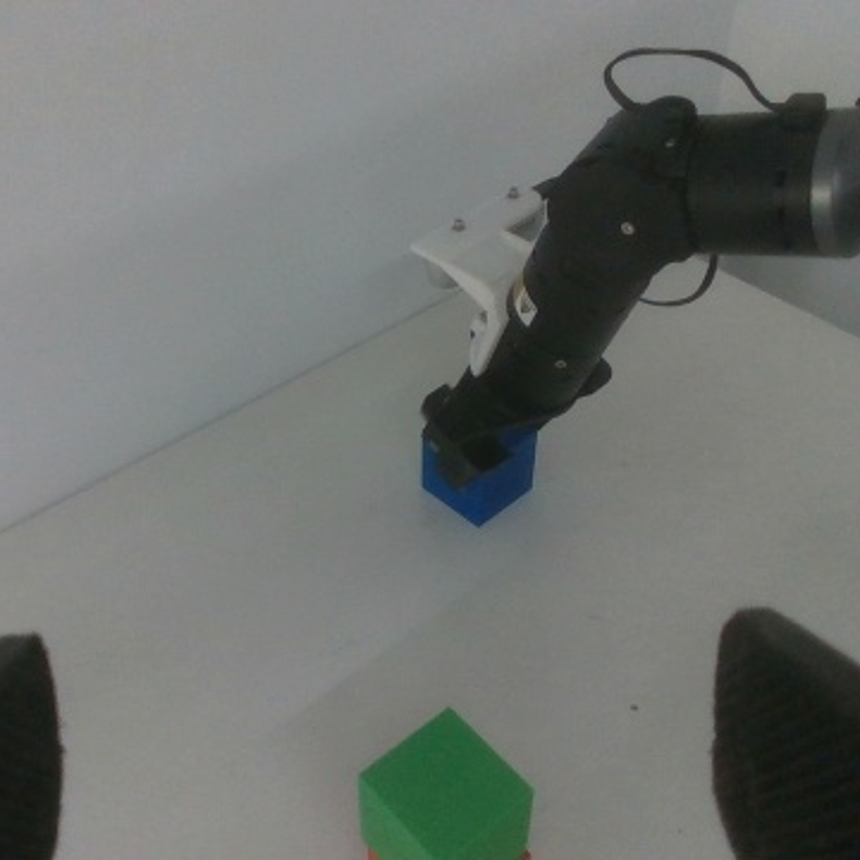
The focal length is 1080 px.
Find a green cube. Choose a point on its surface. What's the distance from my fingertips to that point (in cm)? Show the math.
Where the fingertips would meet: at (406, 695), depth ≈ 11.9 cm
Green cube: at (443, 791), depth ≈ 43.1 cm
Forward = object depth - fingertip depth = 43.1 - 11.9 = 31.2 cm
Right of the fingertips ≈ 2.4 cm
Down from the fingertips ≈ 11.3 cm
Distance = sqrt(forward^2 + right^2 + down^2) = sqrt(31.2^2 + 2.4^2 + 11.3^2) = 33.3 cm
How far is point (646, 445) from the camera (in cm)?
72.9
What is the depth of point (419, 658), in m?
0.61
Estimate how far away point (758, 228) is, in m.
0.42
